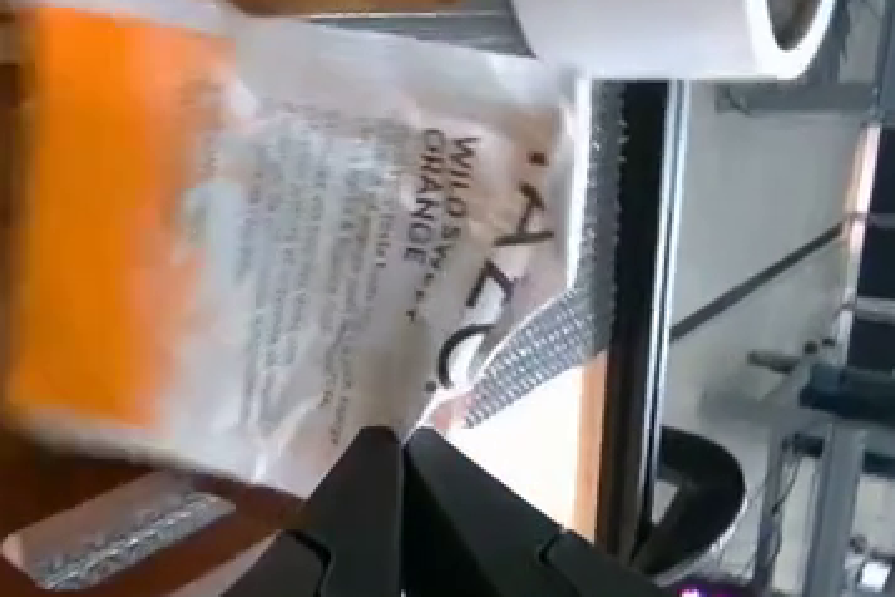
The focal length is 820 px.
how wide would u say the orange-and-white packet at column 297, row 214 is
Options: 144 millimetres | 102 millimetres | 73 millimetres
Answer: 73 millimetres
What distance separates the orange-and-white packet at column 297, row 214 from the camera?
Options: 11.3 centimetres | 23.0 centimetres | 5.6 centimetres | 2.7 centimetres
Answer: 11.3 centimetres
